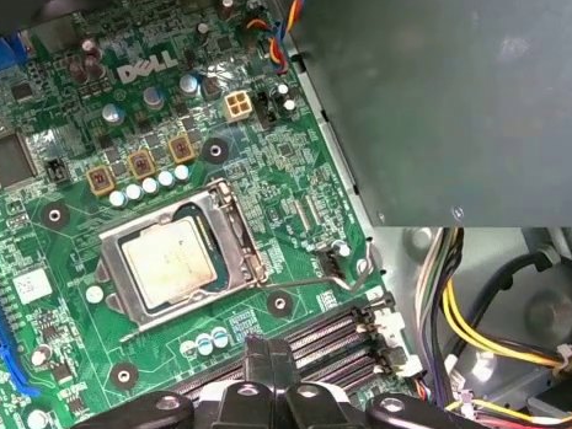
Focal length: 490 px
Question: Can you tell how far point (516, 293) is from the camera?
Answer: 0.26 m

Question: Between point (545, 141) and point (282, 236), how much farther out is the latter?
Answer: 0.10 m

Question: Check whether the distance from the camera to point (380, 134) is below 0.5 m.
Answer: Yes

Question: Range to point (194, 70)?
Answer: 0.22 m

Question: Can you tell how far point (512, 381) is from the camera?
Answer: 0.26 m

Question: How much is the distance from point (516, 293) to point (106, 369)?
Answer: 0.21 m

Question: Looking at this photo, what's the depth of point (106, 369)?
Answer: 0.20 m

